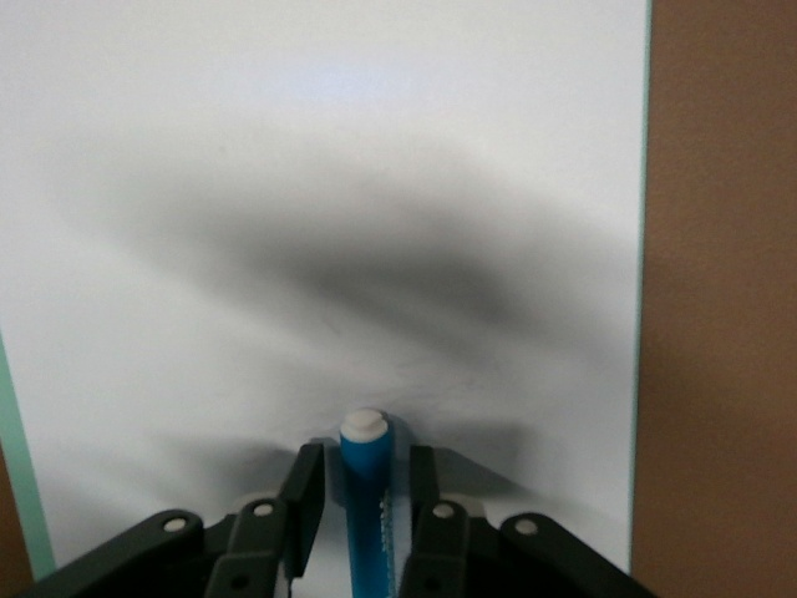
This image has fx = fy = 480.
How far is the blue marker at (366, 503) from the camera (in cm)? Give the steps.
Real span ≈ 1.5 cm
Edges: (346, 503), (392, 503)
Span in pixels = 392 − 346 = 46 px
Depth = focal length × real span ÷ span in pixels = 480 × 1.5 ÷ 46 = 15.7 cm
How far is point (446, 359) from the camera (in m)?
0.156
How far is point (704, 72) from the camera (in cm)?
13.7
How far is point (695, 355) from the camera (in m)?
0.153
